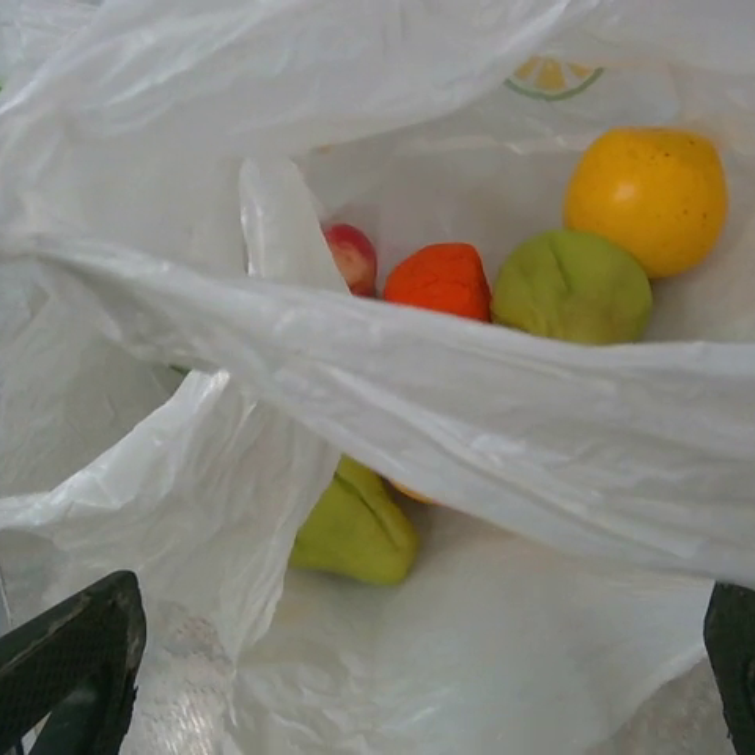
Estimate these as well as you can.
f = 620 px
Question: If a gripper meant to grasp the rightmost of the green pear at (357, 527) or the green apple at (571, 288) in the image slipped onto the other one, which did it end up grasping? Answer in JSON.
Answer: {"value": "the green pear"}

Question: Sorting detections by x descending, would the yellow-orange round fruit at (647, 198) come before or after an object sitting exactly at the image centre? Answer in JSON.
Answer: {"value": "before"}

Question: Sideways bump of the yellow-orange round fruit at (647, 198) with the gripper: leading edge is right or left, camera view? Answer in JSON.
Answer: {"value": "right"}

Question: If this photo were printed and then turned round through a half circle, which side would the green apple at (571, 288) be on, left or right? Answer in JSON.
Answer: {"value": "left"}

